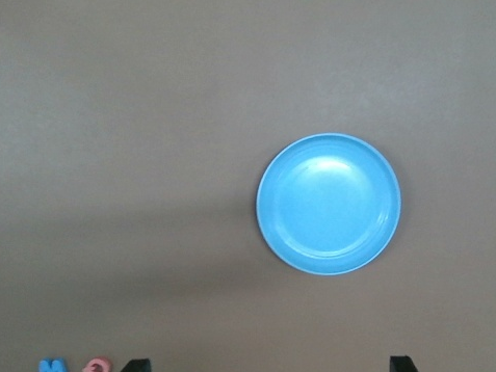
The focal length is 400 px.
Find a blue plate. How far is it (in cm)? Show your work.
Position in the image: (329, 204)
Opposite edges: (277, 255), (379, 153)
Size in pixels = sqrt((379 - 277)^2 + (255 - 153)^2) = 144 px
Physical size ≈ 19.9 cm
Depth = focal length * physical size / size in pixels = 400 * 19.9 / 144 = 55.3 cm
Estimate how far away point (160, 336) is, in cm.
61.2
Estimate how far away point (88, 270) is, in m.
0.592
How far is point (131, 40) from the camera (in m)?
0.535
